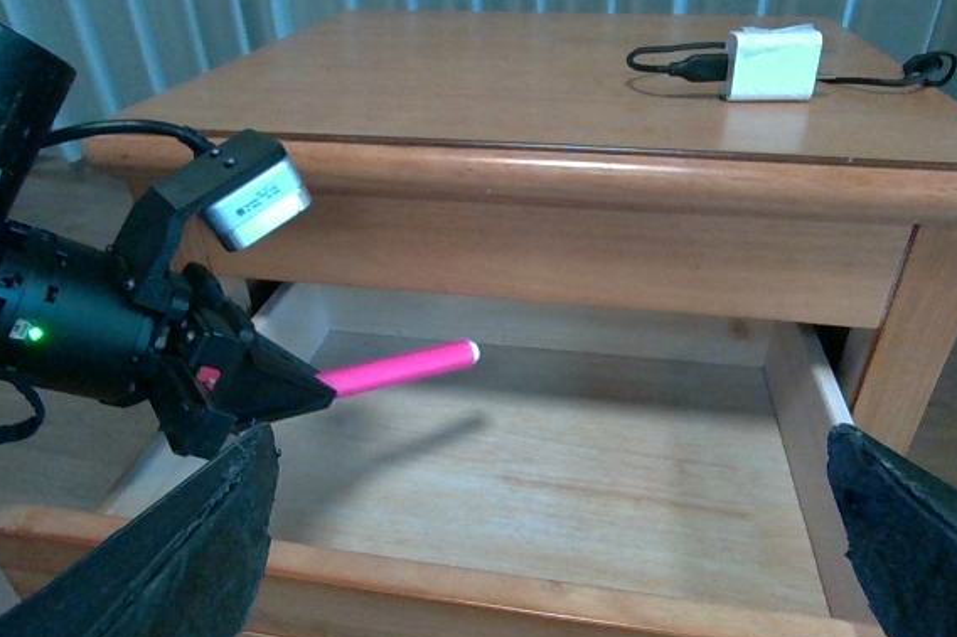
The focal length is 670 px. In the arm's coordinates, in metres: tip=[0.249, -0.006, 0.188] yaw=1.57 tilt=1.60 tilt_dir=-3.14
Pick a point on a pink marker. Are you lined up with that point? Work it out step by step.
Pink marker: at (398, 368)
Where the gripper would land, going straight down: below the image
Gap right in the image ≈ -0.059 m
Gap up in the image ≈ 0.212 m
Image right, in the arm's axes = (cos(yaw), sin(yaw)) = (cos(1.57), sin(1.57)) = (0.001, 1.000)
Image up, in the arm's axes = (-sin(yaw), cos(yaw)) = (-1.000, 0.001)
Move = gap right * image right + gap up * image up = -0.059 * (0.001, 1.000) + 0.212 * (-1.000, 0.001) = (-0.212, -0.059) m
Goal = tip + move = (0.249, -0.006) + (-0.212, -0.059) = (0.037, -0.065) m
Distance to move = sqrt((-0.212)^2 + (-0.059)^2) = 0.220 m
Lined up (within 0.02 m)? 0.220 >= 0.02, so no
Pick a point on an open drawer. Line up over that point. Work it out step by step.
Open drawer: at (553, 469)
Where the gripper would land, going straight down: below the image
Gap right in the image ≈ 0.024 m
Gap up in the image ≈ 0.233 m
Image right, in the arm's axes = (cos(yaw), sin(yaw)) = (cos(1.57), sin(1.57)) = (0.001, 1.000)
Image up, in the arm's axes = (-sin(yaw), cos(yaw)) = (-1.000, 0.001)
Move = gap right * image right + gap up * image up = 0.024 * (0.001, 1.000) + 0.233 * (-1.000, 0.001) = (-0.233, 0.024) m
Goal = tip + move = (0.249, -0.006) + (-0.233, 0.024) = (0.016, 0.018) m
Distance to move = sqrt((-0.233)^2 + 0.024^2) = 0.234 m
Already lined up (within 0.02 m)? 0.234 >= 0.02, so no
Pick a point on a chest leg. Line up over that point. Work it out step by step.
Chest leg: at (940, 317)
Where the gripper would land, going straight down: below the image
Gap right in the image ≈ 0.216 m
Gap up in the image ≈ 0.212 m
Image right, in the arm's axes = (cos(yaw), sin(yaw)) = (cos(1.57), sin(1.57)) = (0.001, 1.000)
Image up, in the arm's axes = (-sin(yaw), cos(yaw)) = (-1.000, 0.001)
Move = gap right * image right + gap up * image up = 0.216 * (0.001, 1.000) + 0.212 * (-1.000, 0.001) = (-0.212, 0.216) m
Goal = tip + move = (0.249, -0.006) + (-0.212, 0.216) = (0.037, 0.210) m
Distance to move = sqrt((-0.212)^2 + 0.216^2) = 0.303 m
Already lined up (within 0.02 m)? 0.303 >= 0.02, so no
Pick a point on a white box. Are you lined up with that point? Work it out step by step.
White box: at (772, 63)
Where the gripper would land, going straight down: below the image
Gap right in the image ≈ 0.148 m
Gap up in the image ≈ 0.306 m
Image right, in the arm's axes = (cos(yaw), sin(yaw)) = (cos(1.57), sin(1.57)) = (0.001, 1.000)
Image up, in the arm's axes = (-sin(yaw), cos(yaw)) = (-1.000, 0.001)
Move = gap right * image right + gap up * image up = 0.148 * (0.001, 1.000) + 0.306 * (-1.000, 0.001) = (-0.306, 0.148) m
Goal = tip + move = (0.249, -0.006) + (-0.306, 0.148) = (-0.057, 0.142) m
Distance to move = sqrt((-0.306)^2 + 0.148^2) = 0.340 m
Lined up (within 0.02 m)? 0.340 >= 0.02, so no
